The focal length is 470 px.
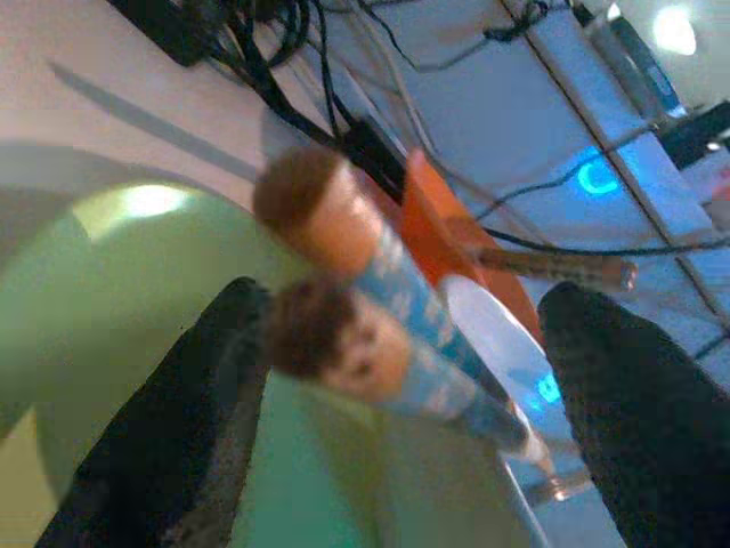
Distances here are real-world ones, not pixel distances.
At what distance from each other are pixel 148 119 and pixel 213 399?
16.8 centimetres

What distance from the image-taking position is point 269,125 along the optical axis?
0.290m

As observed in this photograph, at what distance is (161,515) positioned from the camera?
5.4 cm

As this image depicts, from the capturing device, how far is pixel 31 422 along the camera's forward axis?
0.083m

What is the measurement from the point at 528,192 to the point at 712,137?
20.4 centimetres

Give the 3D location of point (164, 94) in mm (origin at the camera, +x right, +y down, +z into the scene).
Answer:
(-95, -84, 213)

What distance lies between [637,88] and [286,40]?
0.309 m

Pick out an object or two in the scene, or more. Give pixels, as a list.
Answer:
- chopsticks [365,308]

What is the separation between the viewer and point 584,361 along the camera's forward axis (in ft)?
0.261

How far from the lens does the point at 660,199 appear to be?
1.430 ft

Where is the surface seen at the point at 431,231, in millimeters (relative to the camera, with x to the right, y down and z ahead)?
(36, -26, 271)

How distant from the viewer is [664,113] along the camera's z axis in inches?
16.07

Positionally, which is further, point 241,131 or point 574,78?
point 574,78

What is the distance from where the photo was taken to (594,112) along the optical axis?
0.427m

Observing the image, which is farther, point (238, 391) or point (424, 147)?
point (424, 147)

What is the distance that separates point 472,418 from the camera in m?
0.083

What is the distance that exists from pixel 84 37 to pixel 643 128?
0.438 m

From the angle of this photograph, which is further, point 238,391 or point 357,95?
point 357,95
